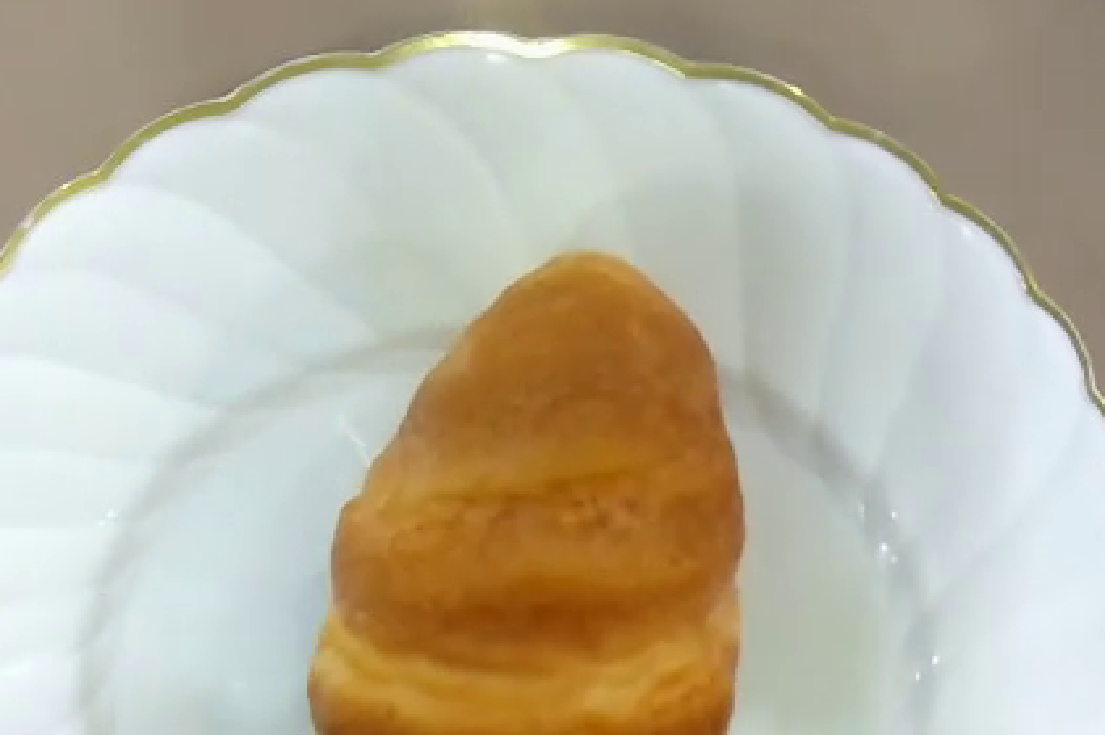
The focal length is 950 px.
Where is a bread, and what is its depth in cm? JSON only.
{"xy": [521, 683], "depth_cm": 9.0}
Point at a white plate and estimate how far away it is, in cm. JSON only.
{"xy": [148, 408], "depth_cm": 13.1}
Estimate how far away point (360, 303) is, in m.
0.12
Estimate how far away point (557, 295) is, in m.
0.10
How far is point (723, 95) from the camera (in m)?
0.11
